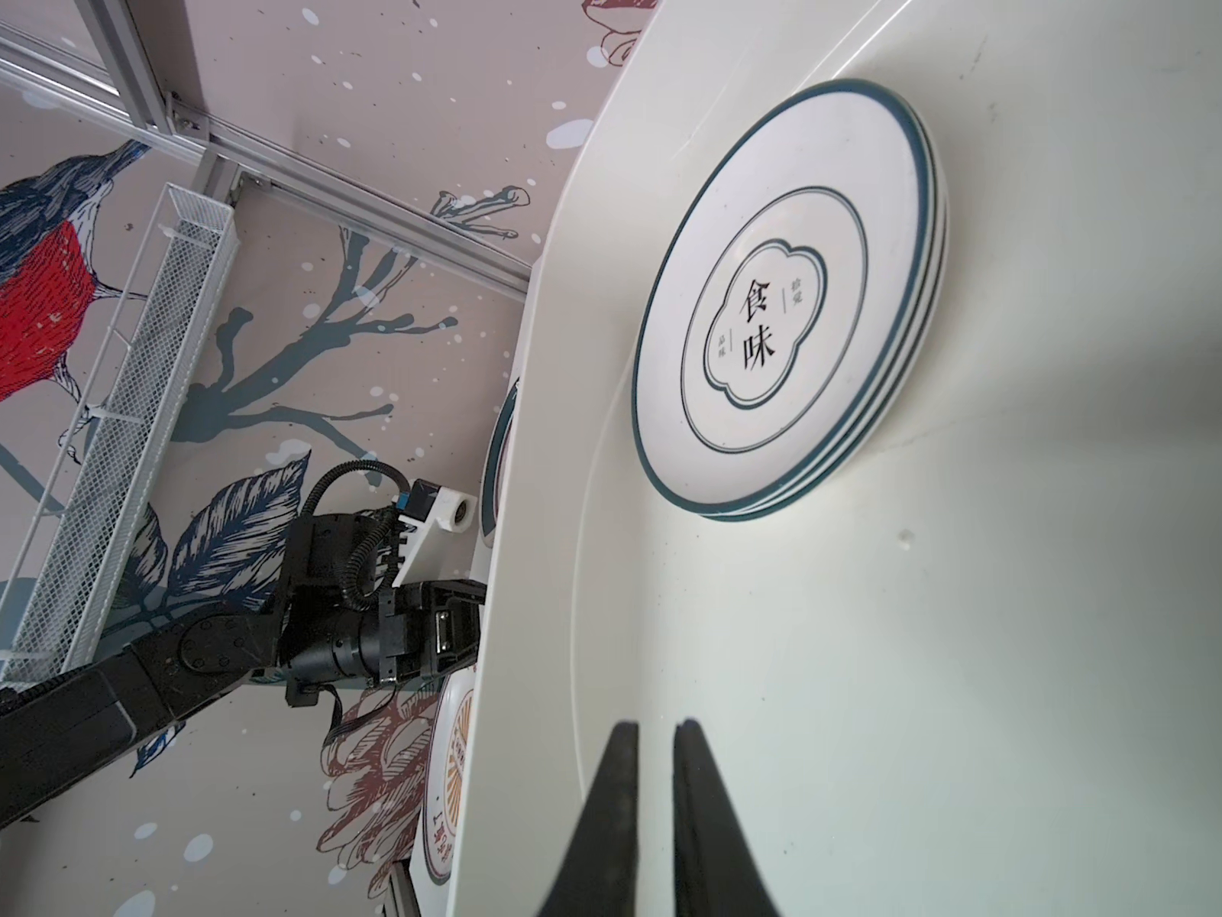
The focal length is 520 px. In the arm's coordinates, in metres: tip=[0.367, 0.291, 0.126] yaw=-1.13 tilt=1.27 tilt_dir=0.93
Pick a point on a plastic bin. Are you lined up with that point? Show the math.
Plastic bin: pixel (1036, 635)
Going straight down, the gripper lands at: (945, 753)
Gap right in the image ≈ 0.031 m
Gap up in the image ≈ 0.023 m
Image right, in the arm's axes = (cos(yaw), sin(yaw)) = (cos(-1.13), sin(-1.13)) = (0.427, -0.904)
Image up, in the arm's axes = (-sin(yaw), cos(yaw)) = (0.904, 0.427)
Move = gap right * image right + gap up * image up = 0.031 * (0.427, -0.904) + 0.023 * (0.904, 0.427) = (0.034, -0.018) m
New position = tip + move = (0.367, 0.291) + (0.034, -0.018) = (0.401, 0.273) m
Length of the move = sqrt(0.034^2 + (-0.018)^2) = 0.038 m
Lined up (within 0.02 m)? 0.038 >= 0.02, so no
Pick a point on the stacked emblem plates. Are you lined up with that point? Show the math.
Stacked emblem plates: pixel (772, 318)
Going straight down, the gripper lands at: (945, 753)
Gap right in the image ≈ -0.020 m
Gap up in the image ≈ 0.159 m
Image right, in the arm's axes = (cos(yaw), sin(yaw)) = (cos(-1.13), sin(-1.13)) = (0.427, -0.904)
Image up, in the arm's axes = (-sin(yaw), cos(yaw)) = (0.904, 0.427)
Move = gap right * image right + gap up * image up = -0.020 * (0.427, -0.904) + 0.159 * (0.904, 0.427) = (0.135, 0.086) m
New position = tip + move = (0.367, 0.291) + (0.135, 0.086) = (0.502, 0.377) m
Length of the move = sqrt(0.135^2 + 0.086^2) = 0.160 m
Lined up (within 0.02 m)? 0.160 >= 0.02, so no
